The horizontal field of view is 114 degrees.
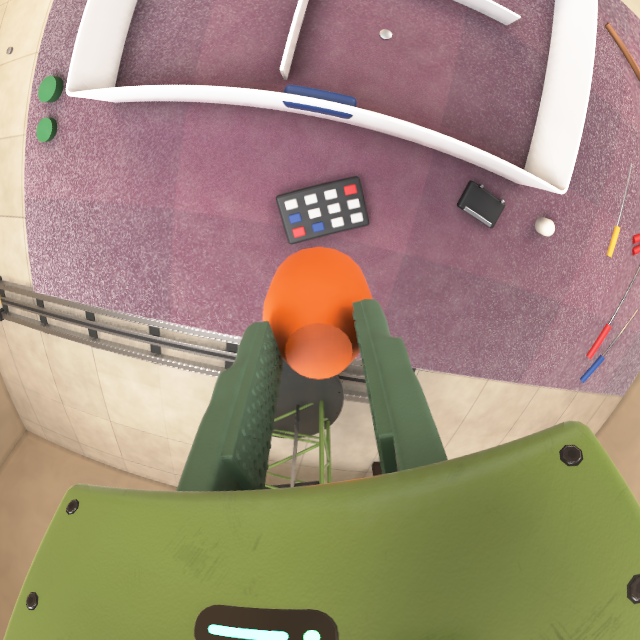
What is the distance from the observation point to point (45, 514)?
1467mm

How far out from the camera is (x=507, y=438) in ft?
6.19

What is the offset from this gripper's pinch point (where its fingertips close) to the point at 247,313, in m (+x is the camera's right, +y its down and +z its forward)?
(-0.127, -0.011, 0.415)

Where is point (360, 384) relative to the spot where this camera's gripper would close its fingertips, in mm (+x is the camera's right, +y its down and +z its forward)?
(205, 324, 1431)

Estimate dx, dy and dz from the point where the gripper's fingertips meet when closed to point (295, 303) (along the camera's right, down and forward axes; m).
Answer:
(-0.008, -0.007, -0.013)

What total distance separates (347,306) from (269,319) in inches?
1.45

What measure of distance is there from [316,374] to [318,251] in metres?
0.06

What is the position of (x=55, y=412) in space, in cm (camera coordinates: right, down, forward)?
(-204.8, 71.6, 181.5)

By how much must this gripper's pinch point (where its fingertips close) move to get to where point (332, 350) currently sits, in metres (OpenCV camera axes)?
(0.007, 0.013, -0.016)

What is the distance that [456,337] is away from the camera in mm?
586

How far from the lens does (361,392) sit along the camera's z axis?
64.15 inches

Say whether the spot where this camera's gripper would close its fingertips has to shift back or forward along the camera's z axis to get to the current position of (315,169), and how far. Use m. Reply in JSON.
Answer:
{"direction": "forward", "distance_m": 0.299}

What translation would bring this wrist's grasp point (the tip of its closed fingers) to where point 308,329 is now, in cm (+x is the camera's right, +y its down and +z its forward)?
(-0.3, 0.4, -2.0)

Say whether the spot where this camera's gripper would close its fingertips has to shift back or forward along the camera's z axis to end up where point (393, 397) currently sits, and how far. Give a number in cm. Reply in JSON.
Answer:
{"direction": "back", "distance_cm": 7.1}

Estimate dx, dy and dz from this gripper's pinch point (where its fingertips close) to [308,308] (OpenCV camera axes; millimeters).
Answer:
(-3, -4, -17)

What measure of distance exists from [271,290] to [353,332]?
4.5 cm

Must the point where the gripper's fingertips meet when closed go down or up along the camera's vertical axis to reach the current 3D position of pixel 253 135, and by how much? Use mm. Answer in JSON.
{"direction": "up", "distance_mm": 275}

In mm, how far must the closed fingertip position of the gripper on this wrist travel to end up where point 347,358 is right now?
25

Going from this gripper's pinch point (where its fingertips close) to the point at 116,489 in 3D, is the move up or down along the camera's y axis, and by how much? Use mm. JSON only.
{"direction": "down", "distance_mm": 36}

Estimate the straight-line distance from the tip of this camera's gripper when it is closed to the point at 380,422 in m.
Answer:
0.08
